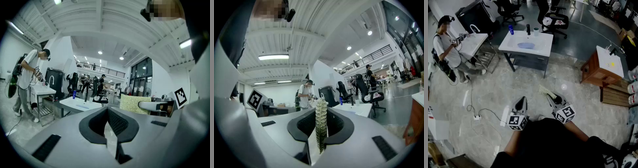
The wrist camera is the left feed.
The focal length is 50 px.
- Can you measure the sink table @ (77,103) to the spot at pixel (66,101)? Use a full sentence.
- The estimated distance from the spot at pixel (66,101) to the sink table @ (77,103) is 0.20 metres.
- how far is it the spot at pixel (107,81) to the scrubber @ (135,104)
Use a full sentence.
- As the crow flies, the spot at pixel (107,81) to the scrubber @ (135,104) is 6.81 metres.
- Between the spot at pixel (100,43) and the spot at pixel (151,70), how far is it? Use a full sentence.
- A straight line from the spot at pixel (151,70) to the spot at pixel (100,43) would be 5.39 metres long.
